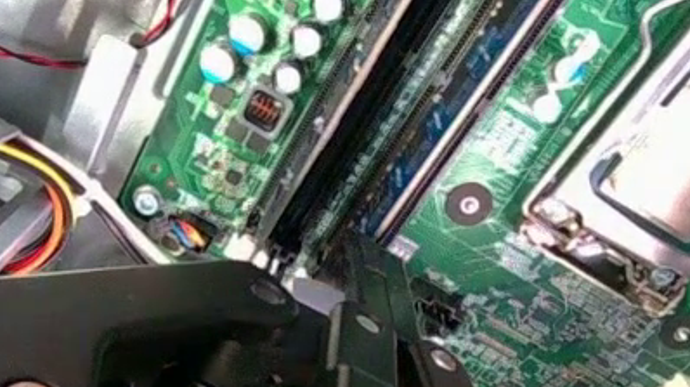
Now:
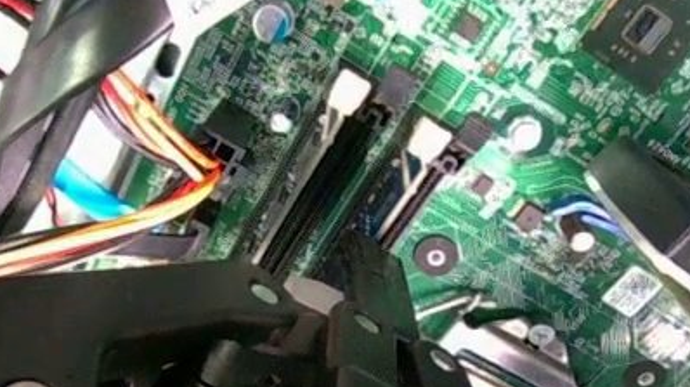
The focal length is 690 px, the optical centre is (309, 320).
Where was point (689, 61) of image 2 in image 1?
out of view
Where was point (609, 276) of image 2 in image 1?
out of view
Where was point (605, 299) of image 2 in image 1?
out of view
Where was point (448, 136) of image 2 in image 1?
out of view
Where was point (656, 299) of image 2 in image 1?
out of view
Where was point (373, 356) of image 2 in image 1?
on the gripper
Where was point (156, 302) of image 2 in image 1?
on the gripper
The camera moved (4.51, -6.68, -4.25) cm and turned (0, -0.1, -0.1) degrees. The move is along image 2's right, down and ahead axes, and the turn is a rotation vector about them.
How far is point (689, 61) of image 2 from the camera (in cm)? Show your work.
Match in image 1: out of view, so can't triangulate
Estimated depth ≈ 15.4 cm
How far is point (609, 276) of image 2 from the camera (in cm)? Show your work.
Match in image 1: out of view, so can't triangulate
Estimated depth ≈ 18.5 cm
